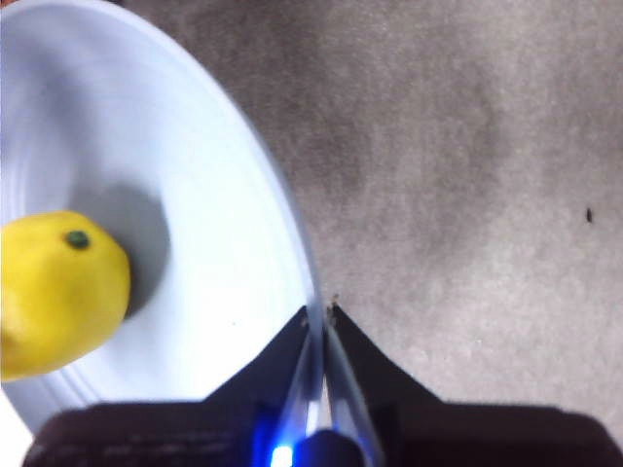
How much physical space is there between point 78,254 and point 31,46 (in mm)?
77

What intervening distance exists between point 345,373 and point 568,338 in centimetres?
12.7

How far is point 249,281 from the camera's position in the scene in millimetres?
155

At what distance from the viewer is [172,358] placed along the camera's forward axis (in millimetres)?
179

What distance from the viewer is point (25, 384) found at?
0.197 meters

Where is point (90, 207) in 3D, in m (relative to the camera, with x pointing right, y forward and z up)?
(-0.096, 0.185, 0.010)

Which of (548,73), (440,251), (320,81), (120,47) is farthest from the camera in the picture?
(320,81)

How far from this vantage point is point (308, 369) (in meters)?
0.109

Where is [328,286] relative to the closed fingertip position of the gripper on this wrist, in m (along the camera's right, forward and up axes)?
(0.004, 0.106, 0.001)

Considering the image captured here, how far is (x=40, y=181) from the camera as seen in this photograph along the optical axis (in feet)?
0.615

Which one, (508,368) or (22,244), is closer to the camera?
(22,244)

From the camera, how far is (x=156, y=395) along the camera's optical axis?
18.2 centimetres

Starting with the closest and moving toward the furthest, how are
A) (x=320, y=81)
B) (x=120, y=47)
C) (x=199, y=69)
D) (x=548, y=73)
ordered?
1. (x=199, y=69)
2. (x=120, y=47)
3. (x=548, y=73)
4. (x=320, y=81)

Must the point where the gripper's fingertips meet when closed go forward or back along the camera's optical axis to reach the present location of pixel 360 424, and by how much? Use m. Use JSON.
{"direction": "back", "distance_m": 0.042}

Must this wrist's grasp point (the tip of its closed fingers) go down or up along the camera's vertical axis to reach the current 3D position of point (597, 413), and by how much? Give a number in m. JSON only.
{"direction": "down", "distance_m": 0.042}

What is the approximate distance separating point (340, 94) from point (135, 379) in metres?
0.160

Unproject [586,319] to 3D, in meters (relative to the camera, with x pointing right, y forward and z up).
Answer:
(0.105, 0.173, -0.034)

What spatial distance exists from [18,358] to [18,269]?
0.033 metres

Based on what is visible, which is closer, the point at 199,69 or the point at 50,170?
the point at 199,69

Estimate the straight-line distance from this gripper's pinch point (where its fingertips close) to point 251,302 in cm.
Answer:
4.2

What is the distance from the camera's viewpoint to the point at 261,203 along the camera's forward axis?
0.143 metres

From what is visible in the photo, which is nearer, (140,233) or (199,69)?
(199,69)

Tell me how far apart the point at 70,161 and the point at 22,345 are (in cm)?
7.4

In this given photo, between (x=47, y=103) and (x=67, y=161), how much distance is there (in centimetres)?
2.4

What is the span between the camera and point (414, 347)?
21.0cm

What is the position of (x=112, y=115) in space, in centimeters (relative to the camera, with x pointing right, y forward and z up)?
(-7.7, 16.4, 4.4)

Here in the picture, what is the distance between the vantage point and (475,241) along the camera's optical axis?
0.190m
